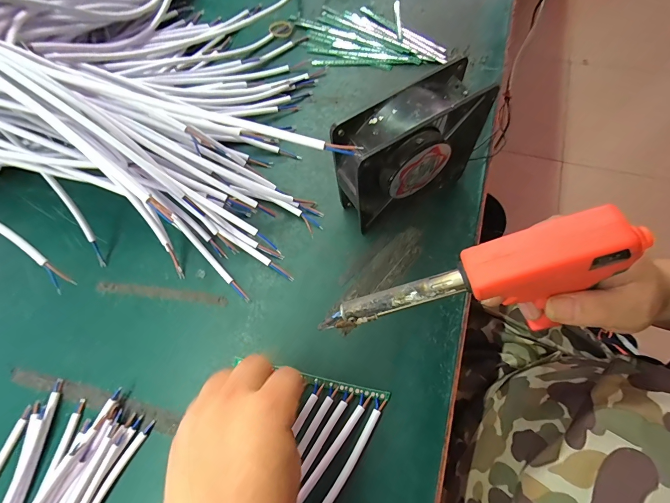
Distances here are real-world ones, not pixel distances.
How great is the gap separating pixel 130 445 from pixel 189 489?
0.146 metres

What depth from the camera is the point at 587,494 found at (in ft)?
0.683

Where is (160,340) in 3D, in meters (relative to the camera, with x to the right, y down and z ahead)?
(-0.167, 0.085, 0.315)

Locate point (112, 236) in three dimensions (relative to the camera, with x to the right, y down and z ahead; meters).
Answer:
(-0.239, -0.016, 0.356)

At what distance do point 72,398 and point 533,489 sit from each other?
383mm

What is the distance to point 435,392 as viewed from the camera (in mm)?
273

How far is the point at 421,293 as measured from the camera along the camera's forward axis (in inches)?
7.95

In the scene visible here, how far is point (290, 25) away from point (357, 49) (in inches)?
4.20

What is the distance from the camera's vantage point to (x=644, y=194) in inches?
46.47

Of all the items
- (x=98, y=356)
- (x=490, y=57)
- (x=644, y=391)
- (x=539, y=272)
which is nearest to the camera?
(x=539, y=272)

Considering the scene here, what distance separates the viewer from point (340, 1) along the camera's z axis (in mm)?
470

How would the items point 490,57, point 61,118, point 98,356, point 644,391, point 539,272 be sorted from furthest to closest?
1. point 490,57
2. point 98,356
3. point 61,118
4. point 644,391
5. point 539,272

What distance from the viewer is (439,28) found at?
1.459ft

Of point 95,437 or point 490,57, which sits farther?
point 490,57

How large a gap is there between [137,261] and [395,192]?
0.891 ft

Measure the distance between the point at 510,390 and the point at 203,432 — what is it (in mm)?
298

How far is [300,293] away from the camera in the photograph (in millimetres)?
314

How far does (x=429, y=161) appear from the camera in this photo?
27.4cm

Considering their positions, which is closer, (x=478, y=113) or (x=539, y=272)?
(x=539, y=272)

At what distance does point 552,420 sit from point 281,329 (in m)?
0.242

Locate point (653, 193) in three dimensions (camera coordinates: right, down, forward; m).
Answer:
(1.125, -0.203, 1.167)

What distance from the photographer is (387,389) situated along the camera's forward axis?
277mm

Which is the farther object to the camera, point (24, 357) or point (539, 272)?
point (24, 357)
